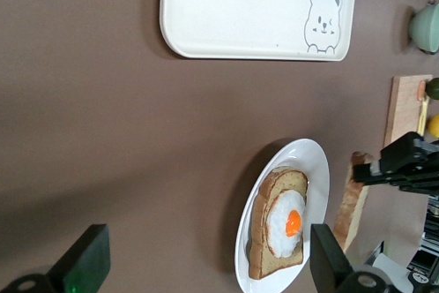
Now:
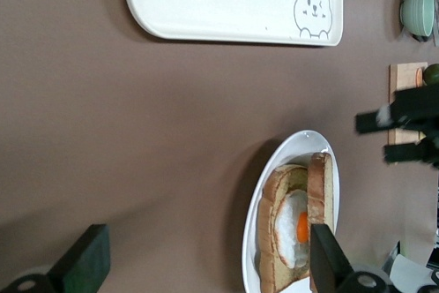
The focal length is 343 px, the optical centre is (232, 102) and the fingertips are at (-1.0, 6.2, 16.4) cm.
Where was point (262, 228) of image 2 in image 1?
[255, 221]
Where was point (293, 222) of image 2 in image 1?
[283, 219]
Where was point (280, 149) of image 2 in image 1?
[278, 154]
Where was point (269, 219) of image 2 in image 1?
[262, 213]
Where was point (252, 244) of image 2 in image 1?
[245, 234]
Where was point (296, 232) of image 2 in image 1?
[285, 227]
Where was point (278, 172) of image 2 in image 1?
[274, 173]
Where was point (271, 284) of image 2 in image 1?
[258, 269]
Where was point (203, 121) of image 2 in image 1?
[212, 127]
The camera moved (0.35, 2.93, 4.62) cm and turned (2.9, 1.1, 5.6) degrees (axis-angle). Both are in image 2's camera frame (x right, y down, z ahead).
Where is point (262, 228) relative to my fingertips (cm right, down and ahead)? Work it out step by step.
In image 1: (255, 221)
Lens distortion: small
Without the rotation = (255, 221) rotated by (-2.9, -1.1, -5.6) degrees = (261, 238)
Shift in y = 238 − 228 = 10 px
Pixels from centre = 238 − 102 = 136 px
Depth = (focal length × move down − pixels from centre × move ahead) ÷ shift = (343 × 2.93 − 136 × 4.62) ÷ 10 = (1004.99 − 628.32) ÷ 10 = 376.67 ÷ 10 = 37.7 cm
Right of the camera = (x − centre x) × depth ÷ focal length = (262 − 232) × 37.7 ÷ 343 = 3.3 cm
Down from the camera = (y − centre y) × depth ÷ focal length = (228 − 102) × 37.7 ÷ 343 = 13.8 cm
Offset = (right, down, depth) − fingertips = (3.3, 13.8, 37.7) − (-1.0, 6.2, 16.4) = (4.3, 7.6, 21.3) cm
Between the fingers? no
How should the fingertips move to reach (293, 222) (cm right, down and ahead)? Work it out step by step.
In image 1: (283, 219)
Lens distortion: small, but the parallax is too slight for a reliable depth
Estimated depth ≈ 39.4 cm
Right of the camera ≈ 7.2 cm
Down from the camera ≈ 13.9 cm
Offset = (right, down, depth) − fingertips = (7.2, 13.9, 39.4) − (-1.0, 6.2, 16.4) = (8.2, 7.7, 23.0) cm
Between the fingers? no
